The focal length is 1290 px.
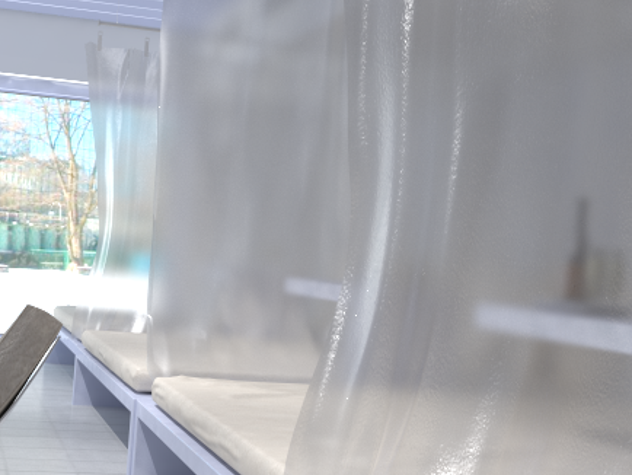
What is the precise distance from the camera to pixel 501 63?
2.52 metres

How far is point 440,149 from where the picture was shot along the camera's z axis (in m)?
2.50

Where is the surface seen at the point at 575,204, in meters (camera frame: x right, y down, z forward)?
(0.51, -0.06, 2.55)

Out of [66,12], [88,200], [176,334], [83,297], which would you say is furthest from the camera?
[88,200]

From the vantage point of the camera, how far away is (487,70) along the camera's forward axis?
252 centimetres

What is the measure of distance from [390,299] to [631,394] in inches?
22.1

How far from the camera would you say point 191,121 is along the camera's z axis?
15.0 feet

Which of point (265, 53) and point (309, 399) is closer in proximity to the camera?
point (309, 399)

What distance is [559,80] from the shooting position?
2.53 meters

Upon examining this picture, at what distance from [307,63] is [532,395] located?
2430 mm

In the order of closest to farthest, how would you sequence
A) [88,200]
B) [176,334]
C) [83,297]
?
[176,334] → [83,297] → [88,200]

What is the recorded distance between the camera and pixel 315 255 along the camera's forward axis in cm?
473

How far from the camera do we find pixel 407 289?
2433 mm

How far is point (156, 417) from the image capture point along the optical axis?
409cm

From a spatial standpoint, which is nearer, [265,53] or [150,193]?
[265,53]

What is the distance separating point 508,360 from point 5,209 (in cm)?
905

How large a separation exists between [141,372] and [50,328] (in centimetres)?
322

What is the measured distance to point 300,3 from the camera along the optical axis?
471cm

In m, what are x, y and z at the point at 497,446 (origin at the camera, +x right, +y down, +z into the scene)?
(0.35, 0.40, 2.48)

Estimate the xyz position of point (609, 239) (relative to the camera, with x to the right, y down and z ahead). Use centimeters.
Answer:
(59, 1, 260)

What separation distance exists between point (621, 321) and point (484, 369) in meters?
0.32

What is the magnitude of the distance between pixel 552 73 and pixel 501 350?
545mm
